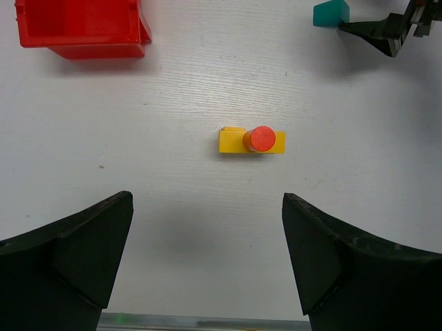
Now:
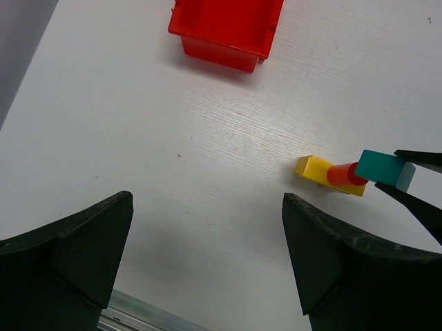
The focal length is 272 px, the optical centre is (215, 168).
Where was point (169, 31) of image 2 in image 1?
[25, 46]
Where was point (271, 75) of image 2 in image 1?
[164, 52]
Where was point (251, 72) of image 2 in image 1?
[142, 55]
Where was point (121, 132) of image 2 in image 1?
[33, 163]
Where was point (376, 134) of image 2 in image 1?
[291, 78]
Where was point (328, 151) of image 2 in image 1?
[248, 112]
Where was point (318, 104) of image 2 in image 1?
[223, 67]
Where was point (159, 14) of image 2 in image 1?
hidden
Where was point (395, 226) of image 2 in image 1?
[334, 164]
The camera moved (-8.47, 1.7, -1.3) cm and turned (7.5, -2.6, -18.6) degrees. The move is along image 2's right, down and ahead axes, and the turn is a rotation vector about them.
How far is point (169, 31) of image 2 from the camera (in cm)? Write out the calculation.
Match in image 1: (25, 46)
Lens distortion: small
Without the rotation = (25, 46) rotated by (-7.5, 2.6, 18.6) degrees = (92, 42)
Parallax in x = 92 − 169 = -77 px
Pixels from centre = 92 − 215 = -123 px
Depth = (focal length × move right − pixels from centre × move ahead) / parallax = (272 × (-8.47) − (-123) × (-1.3)) / (-77) = (-2303.84 − 159.9) / (-77) = -2463.74 / (-77) = 32.0 cm
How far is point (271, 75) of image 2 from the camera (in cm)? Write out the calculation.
Match in image 1: (164, 52)
Lens distortion: small
Without the rotation = (164, 52) rotated by (-7.5, 2.6, 18.6) degrees = (211, 84)
Parallax in x = 211 − 271 = -60 px
Pixels from centre = 211 − 215 = -4 px
Depth = (focal length × move right − pixels from centre × move ahead) / parallax = (272 × (-8.47) − (-4) × (-1.3)) / (-60) = (-2303.84 − 5.2) / (-60) = -2309.04 / (-60) = 38.5 cm
